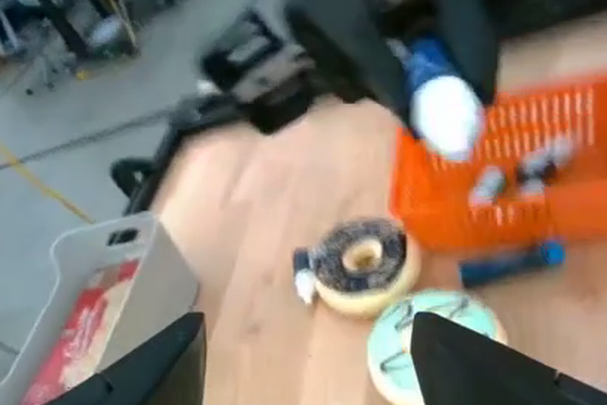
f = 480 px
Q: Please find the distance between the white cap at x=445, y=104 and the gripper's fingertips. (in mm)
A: ~76 millimetres
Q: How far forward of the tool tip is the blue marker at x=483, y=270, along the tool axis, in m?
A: ~0.197 metres
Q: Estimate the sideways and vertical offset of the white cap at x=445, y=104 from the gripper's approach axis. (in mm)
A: 41 millimetres right; 46 millimetres up
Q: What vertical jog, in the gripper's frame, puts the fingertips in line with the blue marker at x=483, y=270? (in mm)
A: 69 millimetres down
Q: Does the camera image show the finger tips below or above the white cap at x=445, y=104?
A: below
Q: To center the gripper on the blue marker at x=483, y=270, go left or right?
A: right
